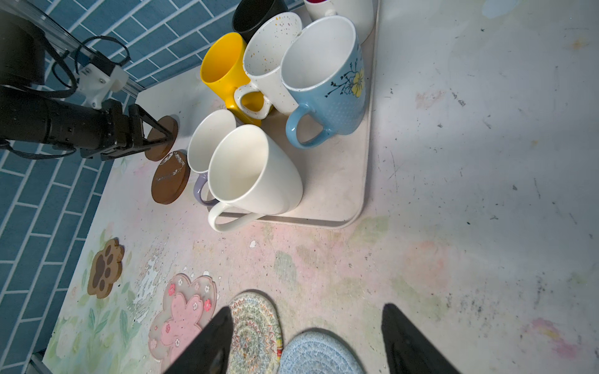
The lateral offset of the cream-white mug at x=275, y=191 from the gripper fingertips is 2.8 cm to the left.
Relative to where the jaws point in the wrist view, the light blue mug at x=321, y=70 is 9.9 cm up.
To grasp the light blue mug at x=321, y=70, the jaws have to slide right.
